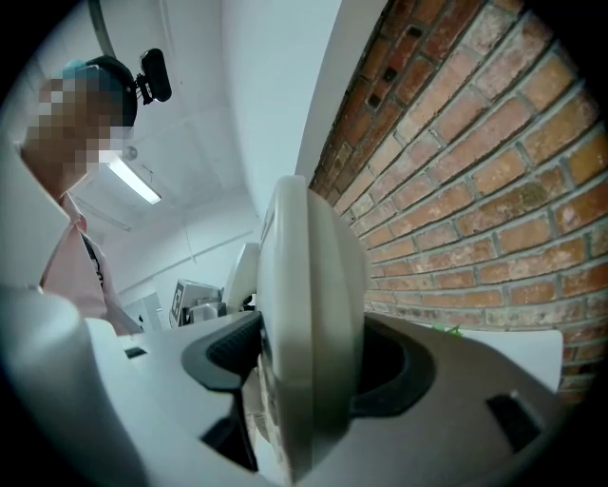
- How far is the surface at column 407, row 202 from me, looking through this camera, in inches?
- about 11.9 in
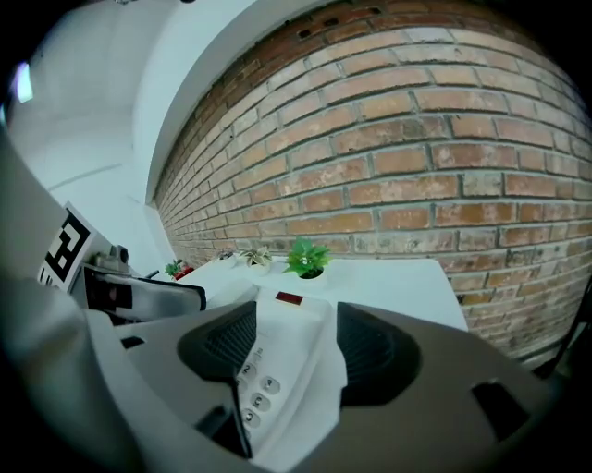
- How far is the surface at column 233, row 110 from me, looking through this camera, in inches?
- about 13.4 in
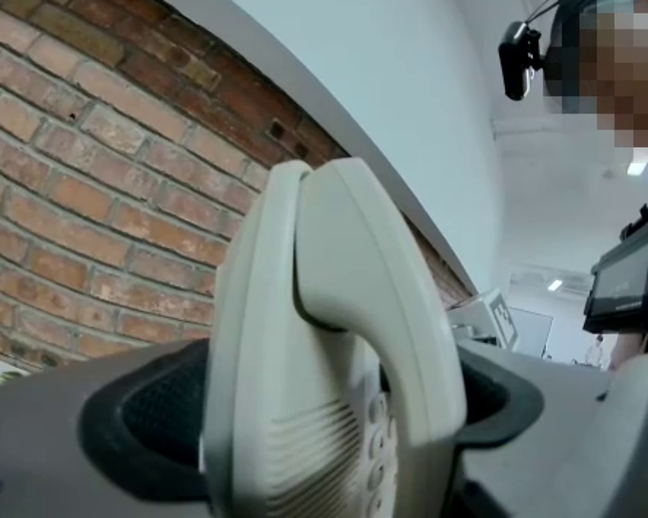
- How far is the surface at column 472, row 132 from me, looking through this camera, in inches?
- about 36.7 in
